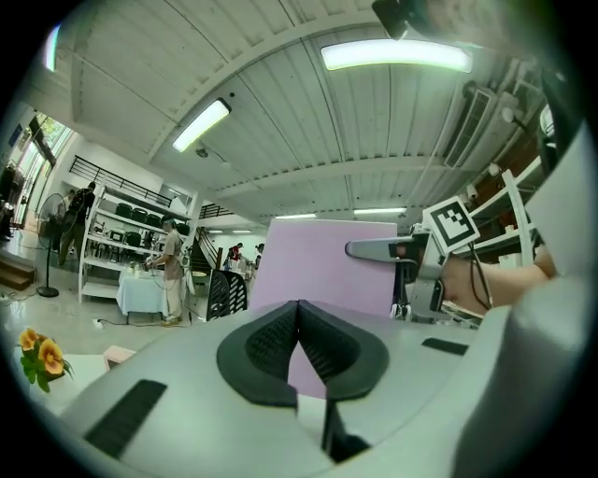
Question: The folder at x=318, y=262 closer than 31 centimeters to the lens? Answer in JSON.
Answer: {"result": true}

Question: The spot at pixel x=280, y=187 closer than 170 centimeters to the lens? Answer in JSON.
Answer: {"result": false}

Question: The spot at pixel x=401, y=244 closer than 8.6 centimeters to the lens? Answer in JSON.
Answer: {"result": false}

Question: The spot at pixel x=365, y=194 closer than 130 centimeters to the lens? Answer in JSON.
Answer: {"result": false}

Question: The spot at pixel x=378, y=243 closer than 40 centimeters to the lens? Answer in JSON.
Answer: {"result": true}

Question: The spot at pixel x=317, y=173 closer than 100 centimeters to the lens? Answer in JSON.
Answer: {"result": false}

